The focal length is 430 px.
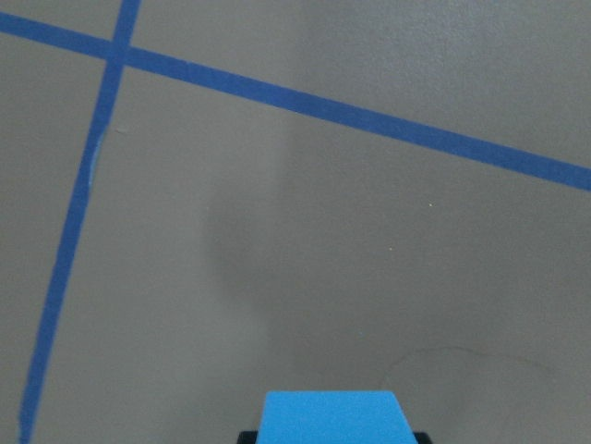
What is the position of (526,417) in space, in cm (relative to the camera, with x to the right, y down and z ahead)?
(11.3, 9.6, 20.7)

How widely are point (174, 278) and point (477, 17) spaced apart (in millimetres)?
199

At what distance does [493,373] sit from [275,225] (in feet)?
0.424

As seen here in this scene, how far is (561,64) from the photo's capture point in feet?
0.666

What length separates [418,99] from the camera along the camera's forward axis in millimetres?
209

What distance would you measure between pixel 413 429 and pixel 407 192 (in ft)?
0.386

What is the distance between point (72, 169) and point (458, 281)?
0.677 ft

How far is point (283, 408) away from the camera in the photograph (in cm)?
14.4

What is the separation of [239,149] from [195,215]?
41mm

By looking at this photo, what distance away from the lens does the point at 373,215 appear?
8.34 inches

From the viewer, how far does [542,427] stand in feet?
0.676

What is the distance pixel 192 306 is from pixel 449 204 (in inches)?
5.48

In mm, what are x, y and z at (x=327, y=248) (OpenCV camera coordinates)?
(16, 14, 214)

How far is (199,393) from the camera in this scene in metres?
0.221

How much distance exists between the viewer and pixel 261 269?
0.713 ft

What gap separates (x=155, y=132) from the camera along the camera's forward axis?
0.725 ft

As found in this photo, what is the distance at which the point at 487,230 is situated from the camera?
0.207 m

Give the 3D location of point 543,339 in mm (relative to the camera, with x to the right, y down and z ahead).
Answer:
(120, 58, 206)
